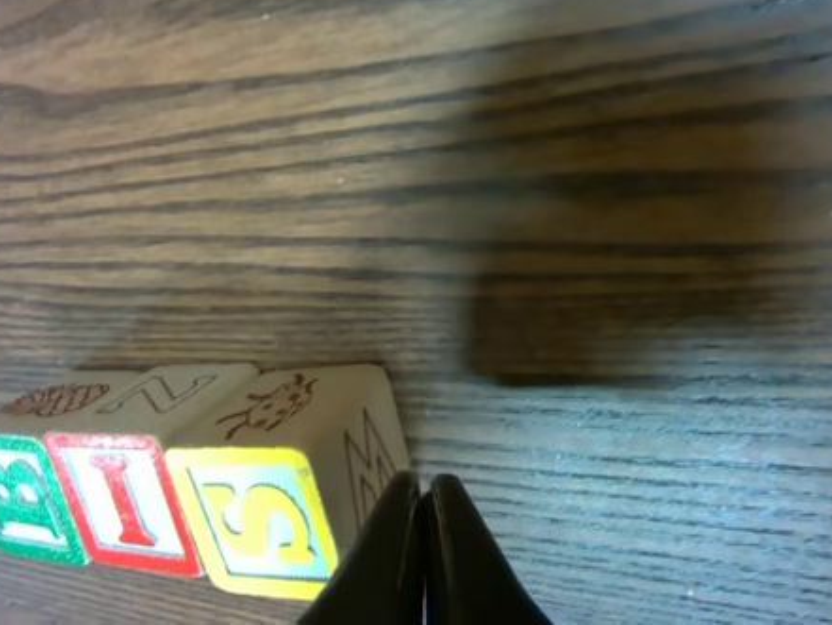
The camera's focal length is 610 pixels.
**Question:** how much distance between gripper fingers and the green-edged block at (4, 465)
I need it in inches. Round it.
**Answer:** roughly 3 in

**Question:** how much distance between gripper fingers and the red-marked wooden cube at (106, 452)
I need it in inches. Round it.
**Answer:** roughly 2 in

